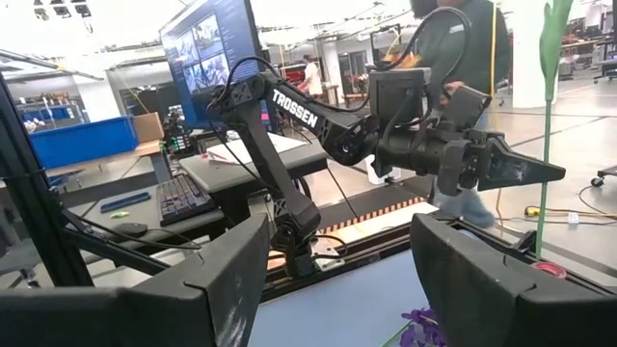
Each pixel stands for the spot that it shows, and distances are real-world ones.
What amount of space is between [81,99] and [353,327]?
451.8 centimetres

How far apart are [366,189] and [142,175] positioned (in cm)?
228.0

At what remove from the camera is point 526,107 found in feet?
17.395

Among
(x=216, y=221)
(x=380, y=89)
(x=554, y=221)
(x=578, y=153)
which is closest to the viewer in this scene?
(x=380, y=89)

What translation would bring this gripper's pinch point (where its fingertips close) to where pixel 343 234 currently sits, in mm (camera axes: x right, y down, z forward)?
(66, 130, 669)

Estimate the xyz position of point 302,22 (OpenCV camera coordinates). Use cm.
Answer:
(-14.9, -211.6, 433.1)

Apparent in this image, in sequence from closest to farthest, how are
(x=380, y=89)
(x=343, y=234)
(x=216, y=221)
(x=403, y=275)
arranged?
(x=380, y=89), (x=403, y=275), (x=343, y=234), (x=216, y=221)

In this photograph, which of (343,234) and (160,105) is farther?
(160,105)

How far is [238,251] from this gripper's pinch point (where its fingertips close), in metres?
0.042

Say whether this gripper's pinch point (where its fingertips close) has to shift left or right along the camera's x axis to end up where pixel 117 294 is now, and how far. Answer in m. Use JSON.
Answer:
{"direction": "left", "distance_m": 0.036}

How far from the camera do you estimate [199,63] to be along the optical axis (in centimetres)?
105.7

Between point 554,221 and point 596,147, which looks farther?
point 596,147

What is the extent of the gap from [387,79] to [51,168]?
2062 mm

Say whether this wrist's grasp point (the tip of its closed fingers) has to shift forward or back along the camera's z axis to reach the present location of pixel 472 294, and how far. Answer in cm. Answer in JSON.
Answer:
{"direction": "back", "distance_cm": 3.3}

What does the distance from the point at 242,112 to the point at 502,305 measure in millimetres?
526

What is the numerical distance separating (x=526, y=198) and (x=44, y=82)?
5.337 metres

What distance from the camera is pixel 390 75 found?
1.302ft

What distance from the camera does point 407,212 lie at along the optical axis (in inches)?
32.65

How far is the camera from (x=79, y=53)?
368.5 cm

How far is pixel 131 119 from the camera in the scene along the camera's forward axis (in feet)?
6.572

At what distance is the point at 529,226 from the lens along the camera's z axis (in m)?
2.353

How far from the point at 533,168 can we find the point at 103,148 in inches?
85.11

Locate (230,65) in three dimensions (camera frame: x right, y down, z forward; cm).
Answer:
(-23.3, -31.2, 88.5)

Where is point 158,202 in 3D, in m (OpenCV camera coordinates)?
(-0.509, 0.092, 1.027)

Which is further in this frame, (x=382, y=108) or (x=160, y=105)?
(x=160, y=105)

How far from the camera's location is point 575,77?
15.440ft

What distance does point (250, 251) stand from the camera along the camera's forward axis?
0.086 m
